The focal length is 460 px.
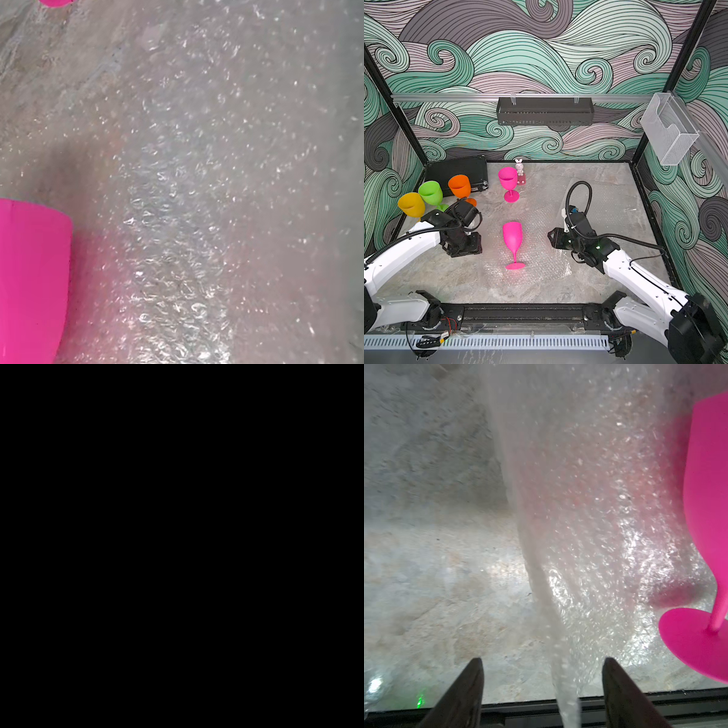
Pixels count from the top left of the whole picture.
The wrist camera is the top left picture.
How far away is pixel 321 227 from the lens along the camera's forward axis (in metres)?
0.206

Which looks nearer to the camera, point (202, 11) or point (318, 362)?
point (318, 362)

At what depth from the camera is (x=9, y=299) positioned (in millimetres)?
211

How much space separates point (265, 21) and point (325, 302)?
132 millimetres

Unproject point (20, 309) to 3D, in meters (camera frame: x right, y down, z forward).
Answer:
(-0.080, 0.058, 0.213)

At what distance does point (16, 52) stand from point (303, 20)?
0.204 meters

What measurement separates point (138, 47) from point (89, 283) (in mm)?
133

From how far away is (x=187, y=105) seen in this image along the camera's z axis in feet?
0.842

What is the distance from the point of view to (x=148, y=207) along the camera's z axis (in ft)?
0.819

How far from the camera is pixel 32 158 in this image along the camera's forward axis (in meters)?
0.303

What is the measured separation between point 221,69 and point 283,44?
0.102 ft

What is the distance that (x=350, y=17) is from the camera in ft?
0.755

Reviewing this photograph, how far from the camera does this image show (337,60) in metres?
0.227

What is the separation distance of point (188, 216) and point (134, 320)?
0.058 m

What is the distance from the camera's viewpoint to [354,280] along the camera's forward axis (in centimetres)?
19.4

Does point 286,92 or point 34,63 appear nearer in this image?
point 286,92

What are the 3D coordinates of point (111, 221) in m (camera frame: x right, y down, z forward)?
(-0.041, 0.022, 0.258)

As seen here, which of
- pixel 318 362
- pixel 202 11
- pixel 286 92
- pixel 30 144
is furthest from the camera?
pixel 30 144

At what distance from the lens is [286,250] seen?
0.210 metres

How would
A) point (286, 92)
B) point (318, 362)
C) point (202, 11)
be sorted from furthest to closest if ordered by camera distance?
point (202, 11) > point (286, 92) > point (318, 362)

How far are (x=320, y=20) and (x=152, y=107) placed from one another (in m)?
0.091

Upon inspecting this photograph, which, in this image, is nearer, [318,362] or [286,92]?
[318,362]

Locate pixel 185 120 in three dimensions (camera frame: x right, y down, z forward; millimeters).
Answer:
(0, -28, 254)
